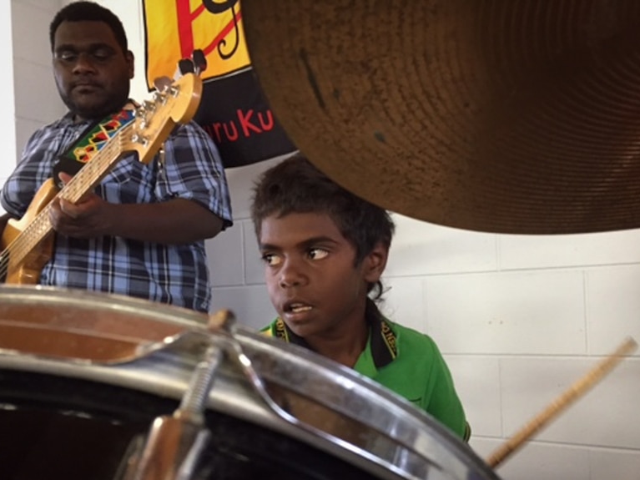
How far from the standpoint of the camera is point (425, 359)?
101cm

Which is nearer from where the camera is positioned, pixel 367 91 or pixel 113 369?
pixel 113 369

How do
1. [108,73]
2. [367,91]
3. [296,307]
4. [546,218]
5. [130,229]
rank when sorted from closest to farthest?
[367,91]
[546,218]
[296,307]
[130,229]
[108,73]

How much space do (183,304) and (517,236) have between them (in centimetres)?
58

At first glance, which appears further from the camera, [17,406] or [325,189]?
[325,189]

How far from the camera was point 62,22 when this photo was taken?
1.44 m

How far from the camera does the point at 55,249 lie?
1257mm

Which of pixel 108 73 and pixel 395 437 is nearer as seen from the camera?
pixel 395 437

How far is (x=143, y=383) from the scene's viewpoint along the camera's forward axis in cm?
29

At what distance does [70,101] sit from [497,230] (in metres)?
1.04

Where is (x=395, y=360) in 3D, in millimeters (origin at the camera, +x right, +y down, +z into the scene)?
(101, 162, 993)

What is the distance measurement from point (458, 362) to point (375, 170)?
73cm

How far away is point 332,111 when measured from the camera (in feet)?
1.68

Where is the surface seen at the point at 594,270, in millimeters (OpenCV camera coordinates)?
(410, 46, 1105)

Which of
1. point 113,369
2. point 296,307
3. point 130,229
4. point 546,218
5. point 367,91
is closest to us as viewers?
point 113,369

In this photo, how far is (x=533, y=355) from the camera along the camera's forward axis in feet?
3.77

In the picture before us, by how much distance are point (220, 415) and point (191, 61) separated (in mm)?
1259

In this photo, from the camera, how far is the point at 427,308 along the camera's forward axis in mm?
1249

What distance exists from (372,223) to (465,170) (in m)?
0.48

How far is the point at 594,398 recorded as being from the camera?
1.10 m

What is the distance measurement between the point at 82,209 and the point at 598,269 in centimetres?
79

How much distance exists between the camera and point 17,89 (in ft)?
5.48

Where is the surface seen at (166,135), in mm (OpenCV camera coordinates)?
(-231, -157, 1100)
